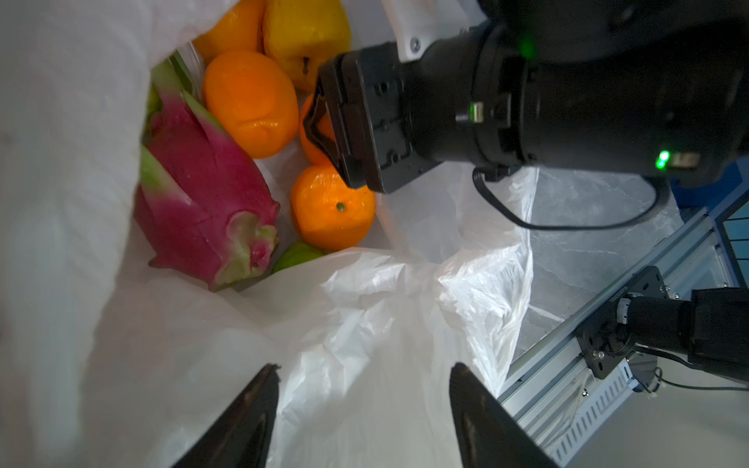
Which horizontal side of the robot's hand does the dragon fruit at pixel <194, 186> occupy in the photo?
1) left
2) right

1

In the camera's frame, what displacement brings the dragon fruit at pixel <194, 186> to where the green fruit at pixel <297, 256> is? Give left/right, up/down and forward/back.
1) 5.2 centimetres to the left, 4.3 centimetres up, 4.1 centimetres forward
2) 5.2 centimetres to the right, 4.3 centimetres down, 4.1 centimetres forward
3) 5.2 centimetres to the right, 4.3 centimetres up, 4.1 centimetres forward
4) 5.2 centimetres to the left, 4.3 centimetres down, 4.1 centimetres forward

2

